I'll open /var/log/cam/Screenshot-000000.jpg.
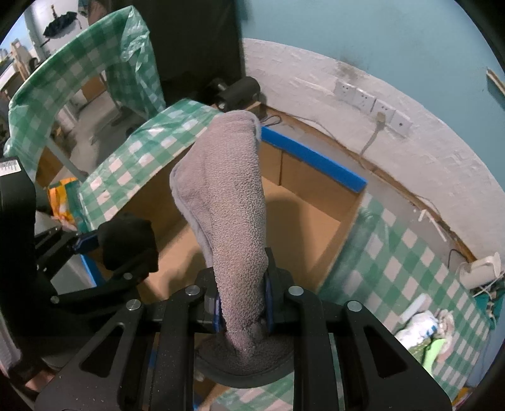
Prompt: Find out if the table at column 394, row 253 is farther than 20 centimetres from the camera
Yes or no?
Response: yes

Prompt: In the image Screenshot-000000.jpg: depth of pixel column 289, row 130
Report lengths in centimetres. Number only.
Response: 91.3

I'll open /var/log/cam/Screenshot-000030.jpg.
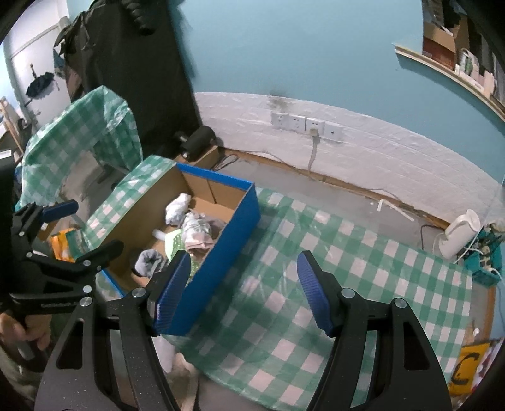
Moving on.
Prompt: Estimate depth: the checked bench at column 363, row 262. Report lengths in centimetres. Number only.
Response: 33.2

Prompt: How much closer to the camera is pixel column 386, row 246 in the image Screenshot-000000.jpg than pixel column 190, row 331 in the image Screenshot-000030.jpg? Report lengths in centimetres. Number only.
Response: 4.9

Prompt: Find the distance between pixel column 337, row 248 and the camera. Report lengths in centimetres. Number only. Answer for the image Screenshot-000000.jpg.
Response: 17.2

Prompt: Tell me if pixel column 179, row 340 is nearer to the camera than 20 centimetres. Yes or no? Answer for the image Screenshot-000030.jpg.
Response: no

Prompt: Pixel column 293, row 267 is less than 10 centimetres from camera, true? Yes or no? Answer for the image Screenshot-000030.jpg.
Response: no

